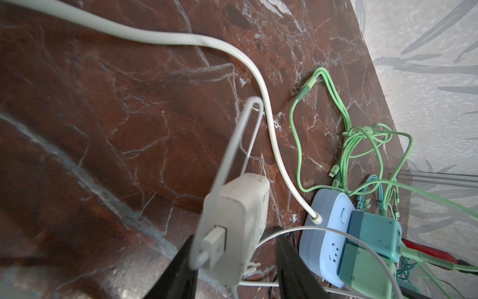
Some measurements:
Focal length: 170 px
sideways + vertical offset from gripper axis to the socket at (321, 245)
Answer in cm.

right: 9.4 cm / down: 8.5 cm

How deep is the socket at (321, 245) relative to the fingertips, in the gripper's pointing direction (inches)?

2.3 in

